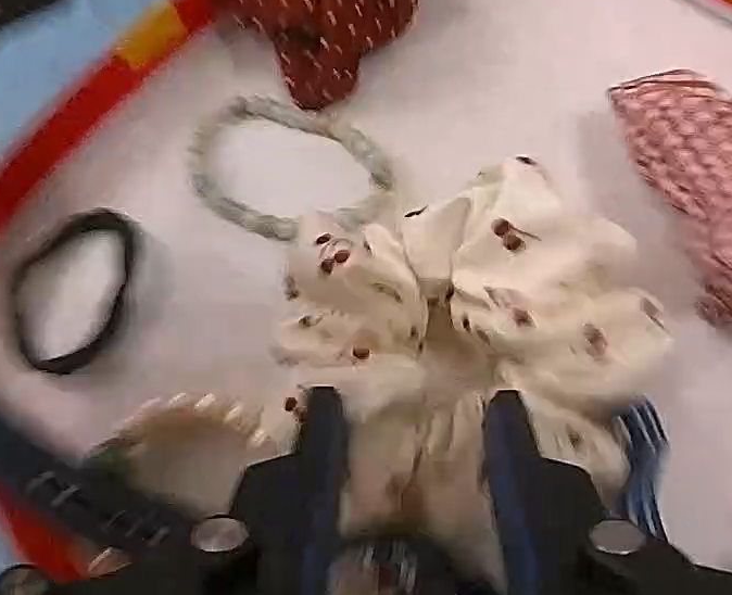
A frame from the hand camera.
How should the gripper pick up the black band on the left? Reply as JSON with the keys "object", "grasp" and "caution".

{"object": "black band", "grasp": "pinch one side of the ring between the two fingers", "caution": "keep the fingertips close to the surface because the band is thin, and avoid catching nearby items"}

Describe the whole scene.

Several hair accessories and fabric items lie on a white surface with a colourful curved rim partly visible at the left. A large cream scrunchie with a dark red print sits in front of a dark gripper, and around it are a black band, a pale greenish ring, a pink textured item and a dark red patterned fabric piece. The image is somewhat blurry.

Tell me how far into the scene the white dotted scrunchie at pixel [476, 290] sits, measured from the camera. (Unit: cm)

13 cm

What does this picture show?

A dark two-fingered gripper is positioned over a cream scrunchie with a dark red print, with other hair ties and fabric items around it on a white surface.

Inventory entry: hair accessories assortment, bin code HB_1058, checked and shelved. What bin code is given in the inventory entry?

The bin code is HB_1058.

